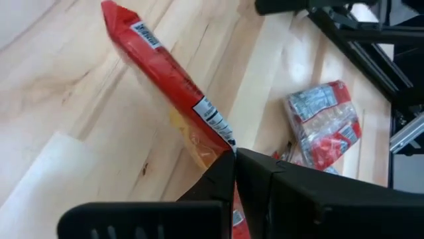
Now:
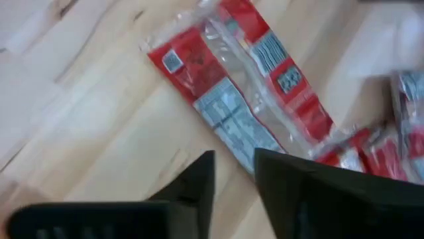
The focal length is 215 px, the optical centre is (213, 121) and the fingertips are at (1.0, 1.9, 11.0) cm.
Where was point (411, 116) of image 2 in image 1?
[308, 135]
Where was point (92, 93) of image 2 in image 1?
out of view
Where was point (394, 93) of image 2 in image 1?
[290, 115]
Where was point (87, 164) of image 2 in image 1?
out of view
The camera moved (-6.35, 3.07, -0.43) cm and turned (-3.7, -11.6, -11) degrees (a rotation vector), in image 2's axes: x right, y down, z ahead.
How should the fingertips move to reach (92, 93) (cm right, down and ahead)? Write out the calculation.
Match in image 1: out of view, so can't triangulate
Depth by eye: about 18.1 cm
Right of the camera = (x - centre x) * depth / focal length = (92 - 213) * 18.1 / 215 = -10.2 cm
Down from the camera = (y - centre y) * depth / focal length = (93 - 121) * 18.1 / 215 = -2.4 cm
From the fingertips = (right, down, depth) - fingertips = (-10.2, -2.4, 18.1) - (1.0, 1.9, 11.0) = (-11.2, -4.3, 7.1) cm
Between the fingers? no
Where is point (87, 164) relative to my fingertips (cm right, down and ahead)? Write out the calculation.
Match in image 1: out of view, so can't triangulate
Depth by eye: about 17.3 cm
Right of the camera = (x - centre x) * depth / focal length = (87 - 213) * 17.3 / 215 = -10.1 cm
Down from the camera = (y - centre y) * depth / focal length = (164 - 121) * 17.3 / 215 = 3.5 cm
From the fingertips = (right, down, depth) - fingertips = (-10.1, 3.5, 17.3) - (1.0, 1.9, 11.0) = (-11.1, 1.6, 6.3) cm
Between the fingers? no
